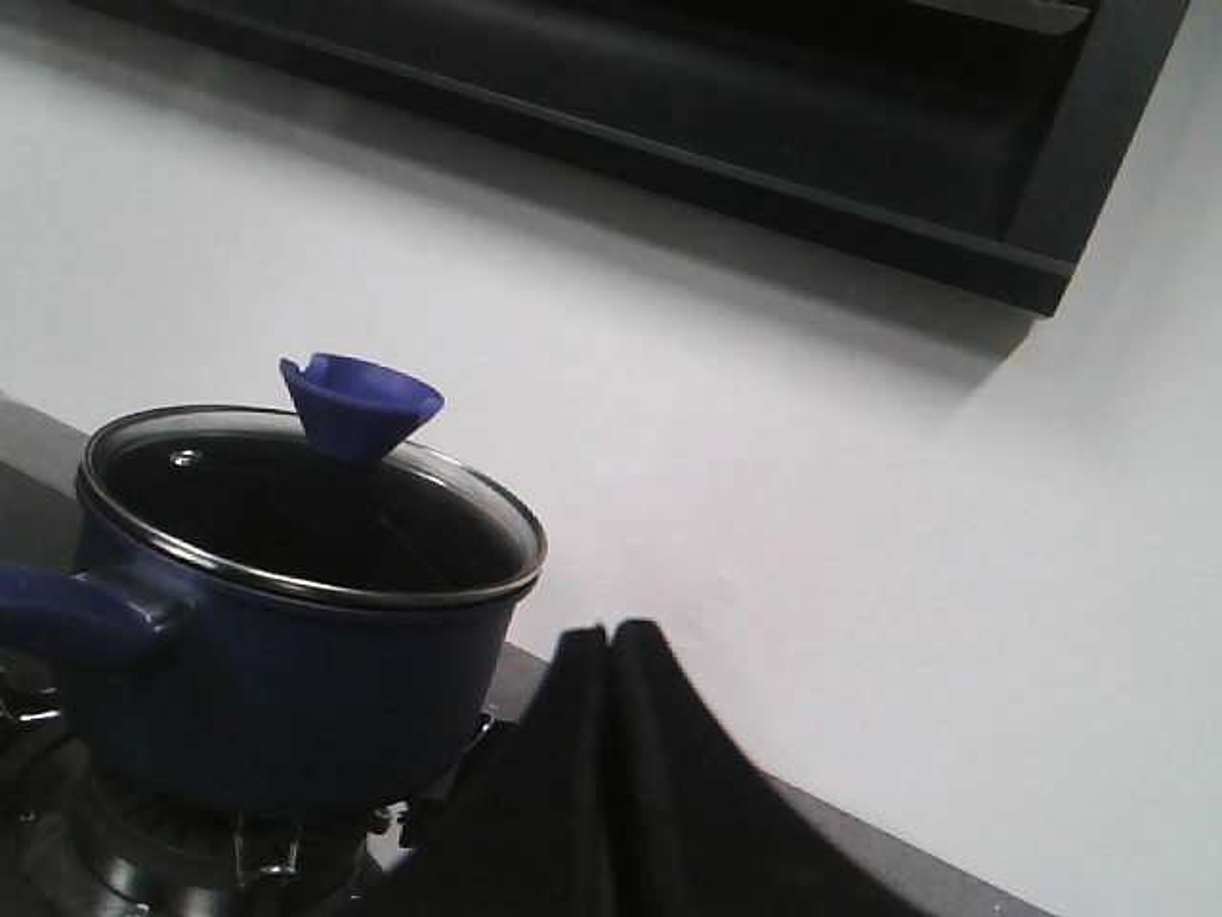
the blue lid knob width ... 5 cm
